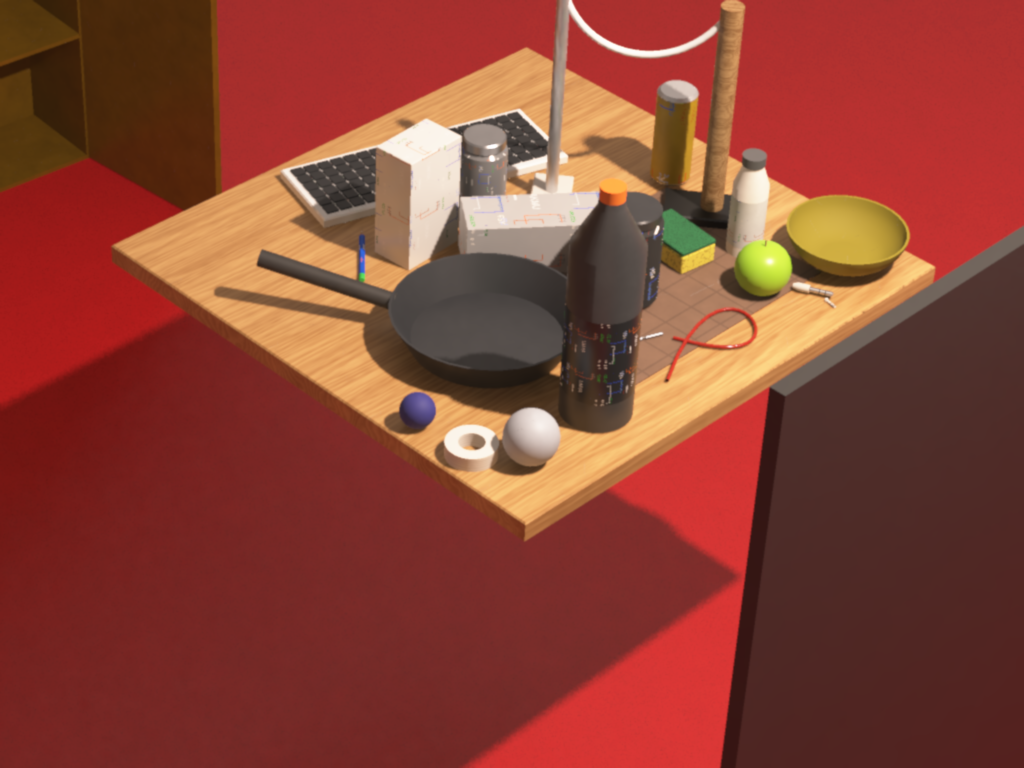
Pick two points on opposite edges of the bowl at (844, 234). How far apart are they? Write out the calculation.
Actual size ~ 15.3 cm
Edge pixels: (786, 225), (906, 245)
Size in pixels = sqrt((906 - 786)**2 + (245 - 225)**2) = 122 px
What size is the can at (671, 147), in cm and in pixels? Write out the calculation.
Actual size ~ 14.0 cm
Edge pixels: (668, 185), (679, 81)
Size in pixels = sqrt((679 - 668)**2 + (185 - 81)**2) = 105 px
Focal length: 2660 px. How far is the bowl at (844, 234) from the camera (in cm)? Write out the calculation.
Distance from the camera = focal length * actual size / size in pixels = 2660 * 15.3 / 122 = 333.6 cm
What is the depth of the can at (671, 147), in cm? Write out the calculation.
Distance from the camera = focal length * actual size / size in pixels = 2660 * 14.0 / 105 = 354.7 cm
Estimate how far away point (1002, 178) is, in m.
4.998
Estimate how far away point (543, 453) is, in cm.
298.1
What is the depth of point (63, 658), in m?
3.858
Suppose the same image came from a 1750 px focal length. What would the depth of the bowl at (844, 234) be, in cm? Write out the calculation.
Distance from the camera = focal length * actual size / size in pixels = 1750 * 15.3 / 122 = 219.5 cm
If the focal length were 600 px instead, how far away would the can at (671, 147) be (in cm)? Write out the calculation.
Distance from the camera = focal length * actual size / size in pixels = 600 * 14.0 / 105 = 80.0 cm
